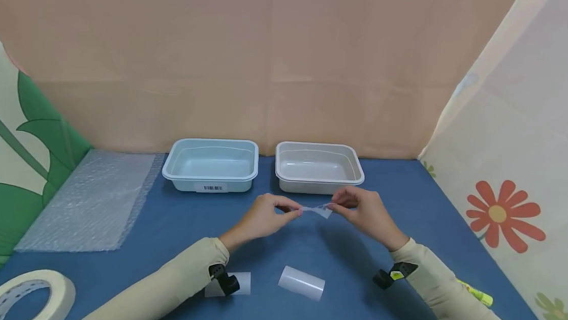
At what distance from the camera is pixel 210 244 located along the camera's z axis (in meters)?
0.383

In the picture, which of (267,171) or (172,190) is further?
(267,171)

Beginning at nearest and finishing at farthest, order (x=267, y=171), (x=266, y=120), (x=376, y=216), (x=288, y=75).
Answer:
(x=376, y=216), (x=288, y=75), (x=266, y=120), (x=267, y=171)

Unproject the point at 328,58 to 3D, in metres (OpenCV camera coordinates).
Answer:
(0.100, -0.251, 0.542)

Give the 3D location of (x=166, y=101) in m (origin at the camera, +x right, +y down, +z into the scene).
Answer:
(-0.295, -0.162, 0.595)

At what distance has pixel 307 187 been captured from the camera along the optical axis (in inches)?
23.85

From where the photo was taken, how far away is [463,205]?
0.644m

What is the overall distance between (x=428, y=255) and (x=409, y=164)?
19.45 inches

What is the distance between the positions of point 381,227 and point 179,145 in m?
0.520

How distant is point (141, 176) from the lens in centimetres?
63.6

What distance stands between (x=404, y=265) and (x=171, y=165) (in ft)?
1.811

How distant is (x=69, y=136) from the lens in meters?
0.613

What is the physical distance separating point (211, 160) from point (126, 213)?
23.6cm

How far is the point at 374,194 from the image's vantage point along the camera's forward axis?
0.448m

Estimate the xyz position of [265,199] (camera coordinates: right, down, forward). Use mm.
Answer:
(-35, 82, 454)

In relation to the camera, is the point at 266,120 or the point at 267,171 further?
the point at 267,171

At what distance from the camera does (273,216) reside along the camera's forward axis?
436 mm

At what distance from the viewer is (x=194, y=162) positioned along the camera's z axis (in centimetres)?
62.7

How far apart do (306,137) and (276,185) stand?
173 mm

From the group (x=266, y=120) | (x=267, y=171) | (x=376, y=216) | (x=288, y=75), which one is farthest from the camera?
(x=267, y=171)

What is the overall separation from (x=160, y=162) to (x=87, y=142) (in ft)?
0.721

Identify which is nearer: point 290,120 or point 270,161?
point 290,120

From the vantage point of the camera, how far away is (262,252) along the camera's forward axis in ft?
1.662
